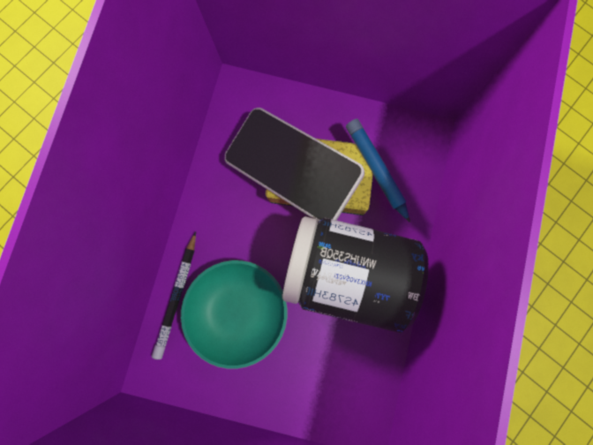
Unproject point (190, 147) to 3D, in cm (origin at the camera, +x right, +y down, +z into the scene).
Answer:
(-11.9, -8.4, 45.2)

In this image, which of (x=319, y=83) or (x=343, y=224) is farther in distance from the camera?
(x=319, y=83)

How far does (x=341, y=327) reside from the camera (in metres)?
0.431

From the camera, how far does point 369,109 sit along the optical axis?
18.40 inches

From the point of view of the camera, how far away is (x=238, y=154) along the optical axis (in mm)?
433

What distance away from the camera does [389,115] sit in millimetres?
465

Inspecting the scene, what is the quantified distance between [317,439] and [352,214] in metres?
0.245

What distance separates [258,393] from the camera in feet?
1.395

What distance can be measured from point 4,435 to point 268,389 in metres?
0.227

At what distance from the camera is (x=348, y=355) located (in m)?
0.426

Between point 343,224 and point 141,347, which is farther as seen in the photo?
point 141,347

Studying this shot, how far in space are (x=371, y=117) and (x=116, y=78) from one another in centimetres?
28.2

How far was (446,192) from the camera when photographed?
1.377 ft

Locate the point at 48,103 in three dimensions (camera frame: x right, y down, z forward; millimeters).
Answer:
(-294, -141, 489)

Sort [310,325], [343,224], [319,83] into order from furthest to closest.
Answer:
[319,83]
[310,325]
[343,224]

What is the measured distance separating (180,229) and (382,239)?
0.236 metres

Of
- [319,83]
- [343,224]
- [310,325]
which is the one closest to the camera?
[343,224]

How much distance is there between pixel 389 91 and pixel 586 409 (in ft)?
1.351

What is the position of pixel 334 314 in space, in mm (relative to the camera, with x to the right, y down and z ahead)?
(34, 82, 348)

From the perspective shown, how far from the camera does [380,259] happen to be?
1.078ft

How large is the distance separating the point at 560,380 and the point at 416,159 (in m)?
0.292

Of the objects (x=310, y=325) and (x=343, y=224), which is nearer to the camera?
(x=343, y=224)

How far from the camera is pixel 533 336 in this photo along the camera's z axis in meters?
0.422
